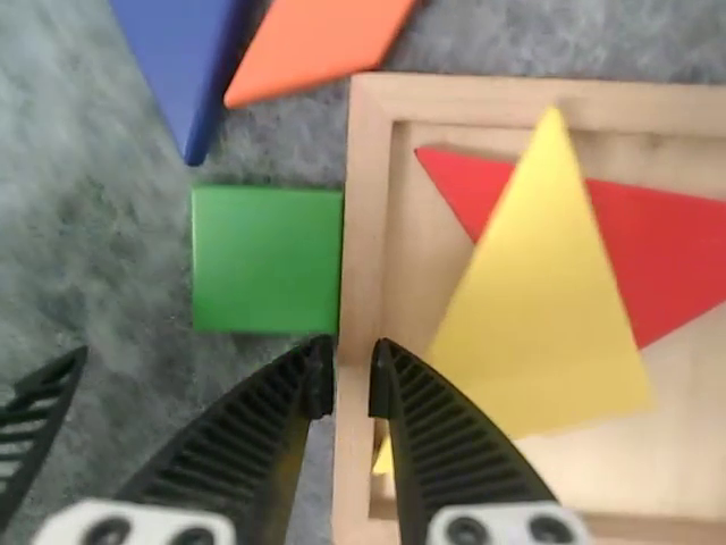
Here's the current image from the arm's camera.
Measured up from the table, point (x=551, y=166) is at 2 centimetres.
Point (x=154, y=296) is 0 centimetres above the table.
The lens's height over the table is 13 centimetres.
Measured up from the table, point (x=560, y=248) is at 2 centimetres.
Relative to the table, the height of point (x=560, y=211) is 2 centimetres.
